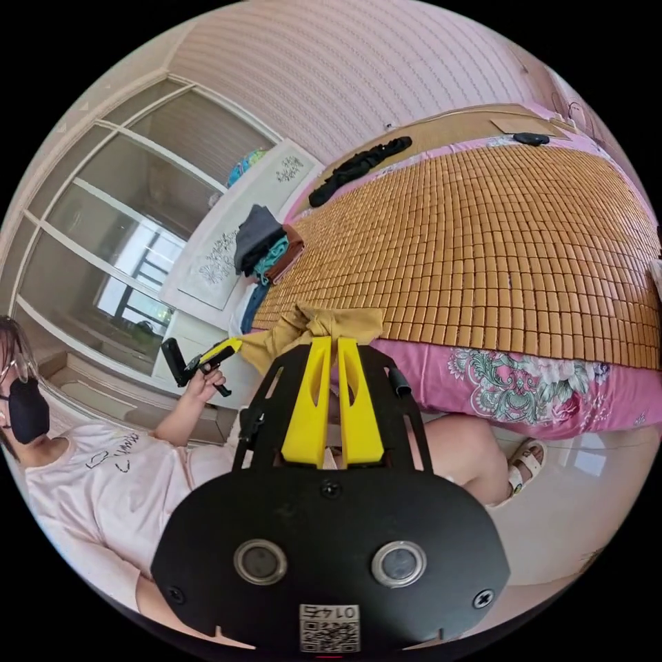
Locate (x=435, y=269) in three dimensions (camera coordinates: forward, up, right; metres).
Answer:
(0.386, 0.156, 0.233)

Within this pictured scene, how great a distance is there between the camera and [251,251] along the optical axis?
80.9 centimetres

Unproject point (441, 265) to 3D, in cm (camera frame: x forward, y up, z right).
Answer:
(37.9, 16.7, 24.7)

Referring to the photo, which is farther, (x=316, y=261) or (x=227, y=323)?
(x=227, y=323)

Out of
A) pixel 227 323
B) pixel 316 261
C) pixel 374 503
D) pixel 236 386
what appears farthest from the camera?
pixel 236 386

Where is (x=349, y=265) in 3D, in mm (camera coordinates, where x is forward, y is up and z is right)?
(603, 240, 55)

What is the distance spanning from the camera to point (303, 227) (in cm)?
107.8

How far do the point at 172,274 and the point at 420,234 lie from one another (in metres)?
1.382

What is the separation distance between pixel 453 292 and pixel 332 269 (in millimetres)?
431

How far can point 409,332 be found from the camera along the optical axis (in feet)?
1.242

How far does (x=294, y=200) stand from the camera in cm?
143.3

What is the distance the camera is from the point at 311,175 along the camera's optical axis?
149.4cm

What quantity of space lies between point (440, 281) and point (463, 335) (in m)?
0.135

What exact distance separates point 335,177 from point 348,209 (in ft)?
1.521

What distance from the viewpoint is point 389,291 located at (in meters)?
0.452

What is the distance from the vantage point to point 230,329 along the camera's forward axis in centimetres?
112.0

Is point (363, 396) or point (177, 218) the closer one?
point (363, 396)

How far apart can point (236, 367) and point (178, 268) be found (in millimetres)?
882

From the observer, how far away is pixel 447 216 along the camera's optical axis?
41.4 centimetres

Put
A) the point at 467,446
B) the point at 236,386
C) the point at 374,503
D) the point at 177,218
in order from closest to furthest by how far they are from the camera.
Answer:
1. the point at 374,503
2. the point at 467,446
3. the point at 236,386
4. the point at 177,218

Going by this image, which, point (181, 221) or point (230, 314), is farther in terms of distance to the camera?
point (181, 221)

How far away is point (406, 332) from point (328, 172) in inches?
71.22

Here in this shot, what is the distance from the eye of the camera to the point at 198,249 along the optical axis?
104.3 cm
